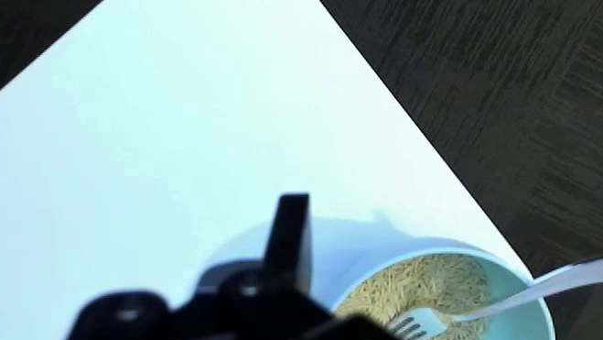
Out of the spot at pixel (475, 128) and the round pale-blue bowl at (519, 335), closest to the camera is the round pale-blue bowl at (519, 335).
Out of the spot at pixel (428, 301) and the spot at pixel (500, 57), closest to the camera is the spot at pixel (428, 301).
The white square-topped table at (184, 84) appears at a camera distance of 42 cm.
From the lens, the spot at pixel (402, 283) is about 43 cm away.
